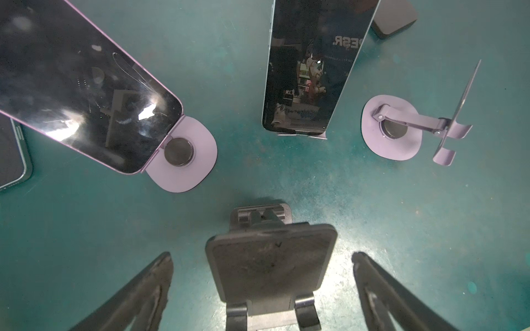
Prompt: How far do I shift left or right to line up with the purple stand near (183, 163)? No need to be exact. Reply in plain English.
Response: 3 inches to the left or so.

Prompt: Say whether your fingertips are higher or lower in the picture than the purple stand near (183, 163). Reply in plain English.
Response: In the picture, the fingertips appear lower than the purple stand near (183, 163).

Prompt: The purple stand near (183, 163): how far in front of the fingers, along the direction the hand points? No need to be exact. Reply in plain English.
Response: Around 5 inches forward.

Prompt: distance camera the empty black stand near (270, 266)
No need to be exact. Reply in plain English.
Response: Somewhere near 4 inches.

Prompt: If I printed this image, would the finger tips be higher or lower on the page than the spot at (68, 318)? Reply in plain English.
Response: In the image, the finger tips appear higher than the spot at (68, 318).

